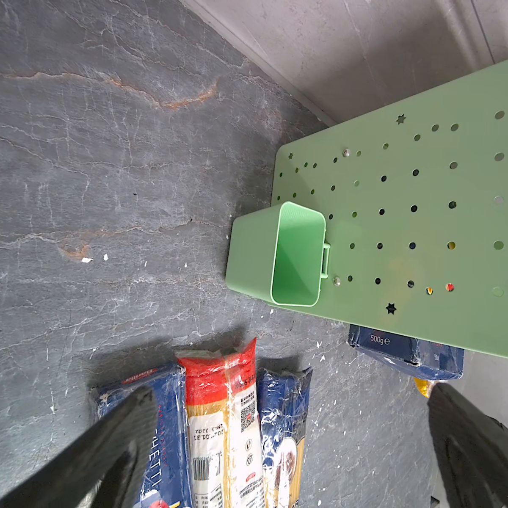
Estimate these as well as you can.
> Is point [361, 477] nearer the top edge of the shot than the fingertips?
No.
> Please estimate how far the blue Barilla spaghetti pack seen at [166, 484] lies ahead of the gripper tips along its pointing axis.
7.4cm.
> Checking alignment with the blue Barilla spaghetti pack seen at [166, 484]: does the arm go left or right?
Left.
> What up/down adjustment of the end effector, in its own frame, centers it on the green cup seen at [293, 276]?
Down by 8.9cm.
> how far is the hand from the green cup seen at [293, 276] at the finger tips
22.7cm.
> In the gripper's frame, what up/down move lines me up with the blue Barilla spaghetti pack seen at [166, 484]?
Down by 20.3cm.
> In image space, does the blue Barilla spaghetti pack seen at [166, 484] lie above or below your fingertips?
Below.
